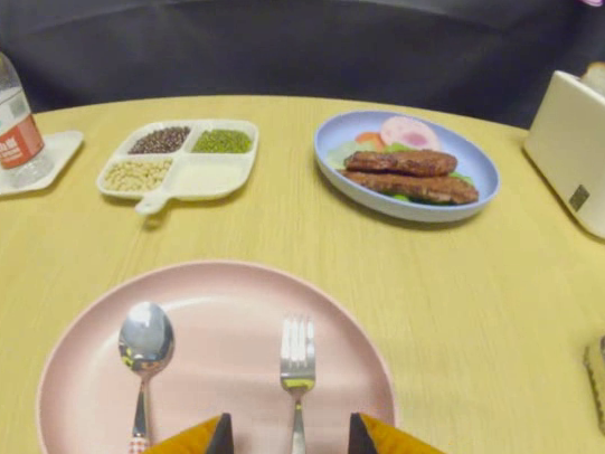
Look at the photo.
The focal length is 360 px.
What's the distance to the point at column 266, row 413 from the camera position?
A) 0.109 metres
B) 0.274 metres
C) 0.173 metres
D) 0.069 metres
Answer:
C) 0.173 metres
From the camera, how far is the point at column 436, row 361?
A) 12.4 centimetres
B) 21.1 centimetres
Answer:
B) 21.1 centimetres
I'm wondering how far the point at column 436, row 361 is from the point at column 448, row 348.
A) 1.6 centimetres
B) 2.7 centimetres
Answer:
A) 1.6 centimetres
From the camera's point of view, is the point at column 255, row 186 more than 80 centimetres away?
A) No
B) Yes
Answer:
A) No
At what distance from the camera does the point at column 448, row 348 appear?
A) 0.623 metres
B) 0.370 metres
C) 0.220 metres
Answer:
C) 0.220 metres
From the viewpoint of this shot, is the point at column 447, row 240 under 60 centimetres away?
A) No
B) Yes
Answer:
B) Yes
